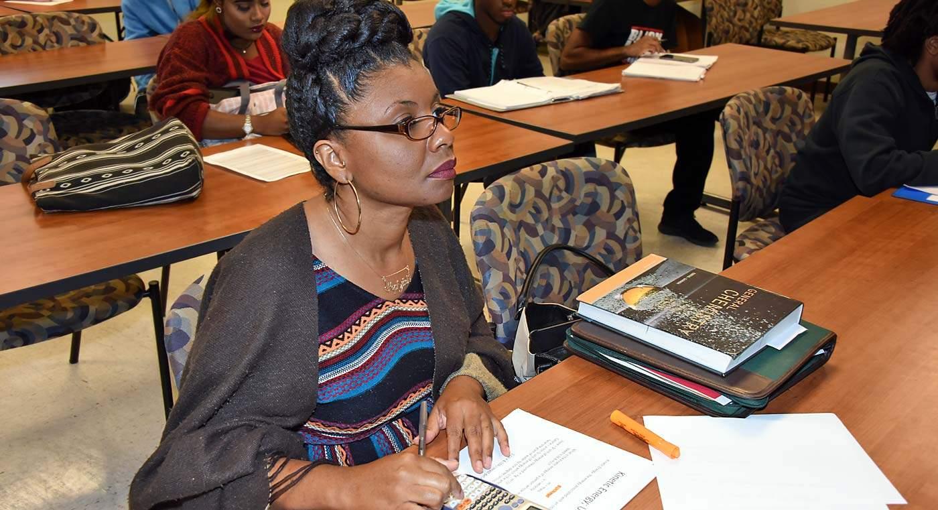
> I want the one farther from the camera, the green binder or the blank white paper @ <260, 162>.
blank white paper
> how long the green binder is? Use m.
0.36
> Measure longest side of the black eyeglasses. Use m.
0.17
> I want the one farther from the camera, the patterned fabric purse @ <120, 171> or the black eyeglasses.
patterned fabric purse
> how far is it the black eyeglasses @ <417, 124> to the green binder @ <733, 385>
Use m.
0.55
